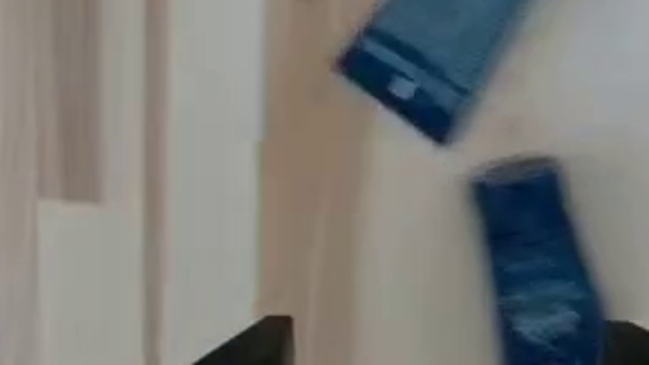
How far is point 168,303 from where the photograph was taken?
0.888 feet

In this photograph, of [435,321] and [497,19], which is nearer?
[497,19]

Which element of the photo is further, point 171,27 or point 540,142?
point 171,27

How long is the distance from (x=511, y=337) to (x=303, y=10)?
4.96 inches

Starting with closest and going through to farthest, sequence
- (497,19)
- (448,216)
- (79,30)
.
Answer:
(497,19), (448,216), (79,30)

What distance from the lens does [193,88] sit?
0.258 m

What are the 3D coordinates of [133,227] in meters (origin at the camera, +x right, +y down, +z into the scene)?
(-0.069, 0.017, 0.271)

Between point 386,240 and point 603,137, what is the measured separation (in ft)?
0.257

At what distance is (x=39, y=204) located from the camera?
280 mm

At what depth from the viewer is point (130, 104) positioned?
10.43 inches

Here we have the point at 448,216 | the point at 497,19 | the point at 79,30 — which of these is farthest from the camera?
the point at 79,30

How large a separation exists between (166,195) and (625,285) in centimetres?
16.1

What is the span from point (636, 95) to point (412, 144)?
7.2 centimetres

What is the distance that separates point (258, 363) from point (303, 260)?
0.556ft

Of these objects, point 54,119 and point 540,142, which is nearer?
point 540,142

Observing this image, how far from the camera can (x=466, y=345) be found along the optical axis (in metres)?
0.244

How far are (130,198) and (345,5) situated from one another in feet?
0.340

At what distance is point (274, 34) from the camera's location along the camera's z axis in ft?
0.816

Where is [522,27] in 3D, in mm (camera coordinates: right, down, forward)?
(63, -48, 228)

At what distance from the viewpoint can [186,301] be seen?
0.269m

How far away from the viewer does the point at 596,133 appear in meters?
0.225

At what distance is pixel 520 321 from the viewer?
8.68 inches

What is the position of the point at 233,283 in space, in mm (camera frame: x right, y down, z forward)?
(-32, 37, 263)
